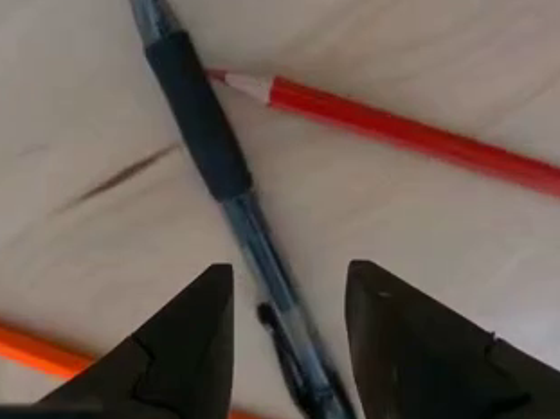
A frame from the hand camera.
[INFO] point (197,362) to point (530,74) dist (mm): 118
[INFO] point (224,105) to point (103,276) dist (mm): 55
[INFO] point (438,274) to point (470,157) dist (mm): 34
[INFO] depth reading for point (438,274) (mm): 163
[INFO] point (197,362) vs point (224,105) farther: point (224,105)
